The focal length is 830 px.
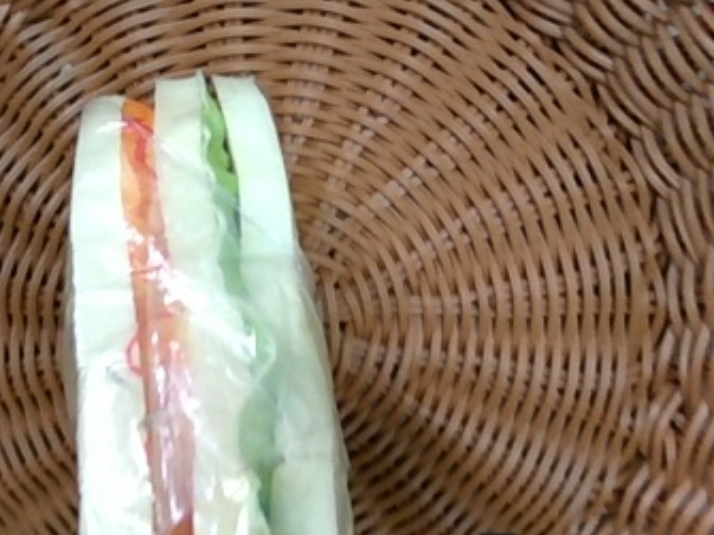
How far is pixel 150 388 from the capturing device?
151 mm

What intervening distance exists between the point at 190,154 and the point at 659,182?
12.8 cm

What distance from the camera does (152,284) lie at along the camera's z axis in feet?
0.519

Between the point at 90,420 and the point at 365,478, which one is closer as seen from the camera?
the point at 90,420

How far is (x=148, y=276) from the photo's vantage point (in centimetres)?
15.9

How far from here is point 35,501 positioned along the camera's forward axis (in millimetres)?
241

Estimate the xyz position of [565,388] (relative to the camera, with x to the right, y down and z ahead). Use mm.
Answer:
(59, 34, 241)

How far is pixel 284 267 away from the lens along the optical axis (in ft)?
0.559

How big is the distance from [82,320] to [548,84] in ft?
0.462

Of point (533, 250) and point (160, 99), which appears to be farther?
point (533, 250)

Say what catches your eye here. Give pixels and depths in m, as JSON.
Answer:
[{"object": "sandwich", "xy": [214, 429], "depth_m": 0.148}, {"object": "round reddish-brown wicker basket", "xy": [625, 150], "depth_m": 0.231}]

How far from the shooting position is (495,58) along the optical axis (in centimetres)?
22.9

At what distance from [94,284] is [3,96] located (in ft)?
0.313

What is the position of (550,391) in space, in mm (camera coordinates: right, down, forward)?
(55, 35, 241)

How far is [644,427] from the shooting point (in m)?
0.236

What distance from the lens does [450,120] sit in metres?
0.231

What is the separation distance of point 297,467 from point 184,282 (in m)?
0.041

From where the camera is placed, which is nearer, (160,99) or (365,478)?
(160,99)
